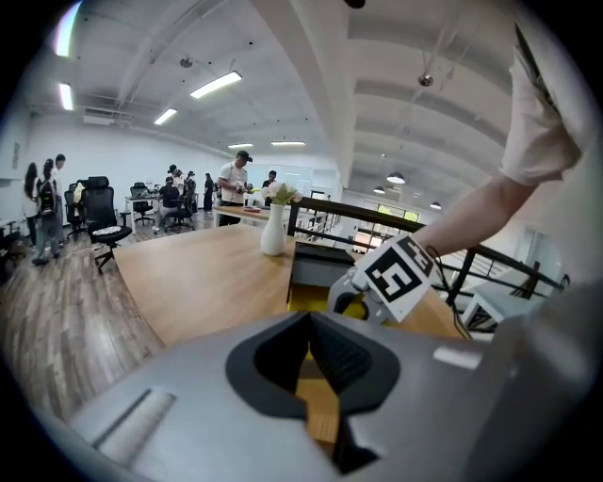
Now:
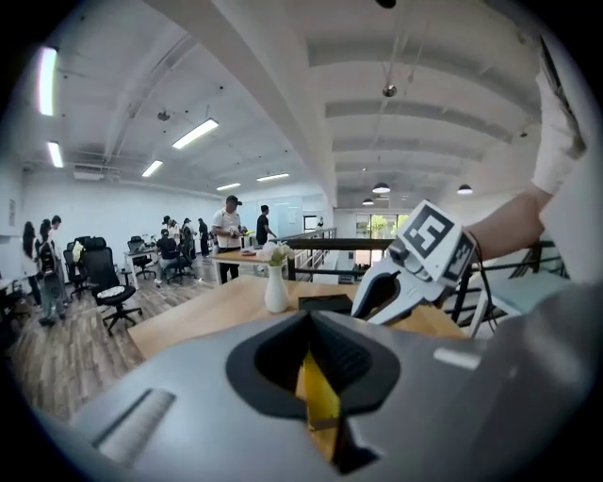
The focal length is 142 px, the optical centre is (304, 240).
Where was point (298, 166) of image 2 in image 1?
[316, 136]
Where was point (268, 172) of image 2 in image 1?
[283, 137]
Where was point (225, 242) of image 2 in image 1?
[229, 196]
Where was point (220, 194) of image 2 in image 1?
[231, 152]
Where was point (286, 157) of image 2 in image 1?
[306, 125]
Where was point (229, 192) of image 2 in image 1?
[240, 149]
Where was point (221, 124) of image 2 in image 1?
[245, 79]
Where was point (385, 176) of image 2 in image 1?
[402, 168]
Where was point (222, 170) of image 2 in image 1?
[237, 129]
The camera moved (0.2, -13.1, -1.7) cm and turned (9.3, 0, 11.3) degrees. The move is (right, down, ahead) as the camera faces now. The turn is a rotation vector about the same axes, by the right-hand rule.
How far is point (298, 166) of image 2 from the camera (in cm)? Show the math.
Match in image 1: (316, 136)
Lens distortion: too large to triangulate
Depth ≈ 511.9 cm
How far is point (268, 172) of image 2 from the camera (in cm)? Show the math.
Match in image 1: (283, 137)
Lens distortion: too large to triangulate
Depth ≈ 551.2 cm
